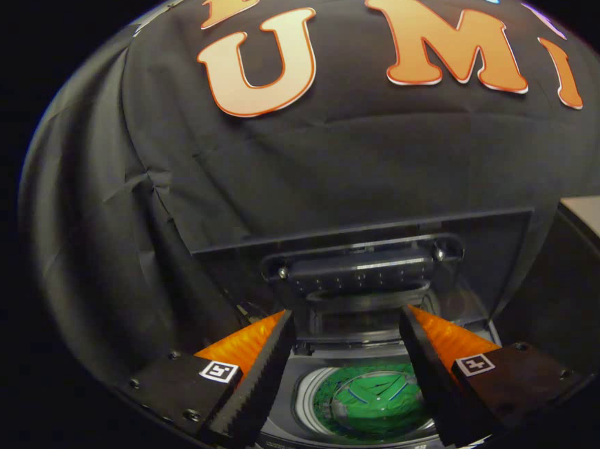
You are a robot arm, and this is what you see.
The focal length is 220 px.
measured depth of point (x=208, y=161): 620 millimetres
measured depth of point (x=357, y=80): 371 millimetres
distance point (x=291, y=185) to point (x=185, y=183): 349 millimetres
